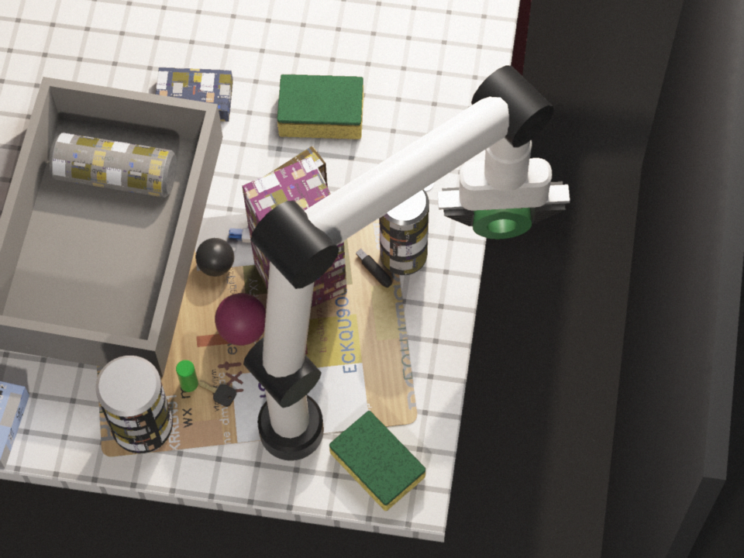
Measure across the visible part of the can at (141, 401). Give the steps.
Actual span: about 6.5 cm
Endpoints: (104, 414), (165, 394)
Span in the image = sqrt((165 - 104)^2 + (414 - 394)^2) = 64 px
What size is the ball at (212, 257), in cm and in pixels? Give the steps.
Actual span: about 4.2 cm
Endpoints: (195, 257), (234, 257)
Span in the image = 234 - 195 = 39 px
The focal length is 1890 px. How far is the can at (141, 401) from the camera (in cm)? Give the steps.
Depth = focal length * actual span / span in the image = 1890 * 6.5 / 64 = 192.0 cm
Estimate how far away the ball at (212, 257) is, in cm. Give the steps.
Depth = focal length * actual span / span in the image = 1890 * 4.2 / 39 = 203.5 cm
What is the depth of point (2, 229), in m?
2.029
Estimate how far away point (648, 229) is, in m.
2.759
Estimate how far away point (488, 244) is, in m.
3.059
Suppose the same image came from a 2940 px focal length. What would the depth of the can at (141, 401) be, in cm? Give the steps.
Depth = focal length * actual span / span in the image = 2940 * 6.5 / 64 = 298.6 cm
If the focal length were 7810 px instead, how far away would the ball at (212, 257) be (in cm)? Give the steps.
Depth = focal length * actual span / span in the image = 7810 * 4.2 / 39 = 841.1 cm
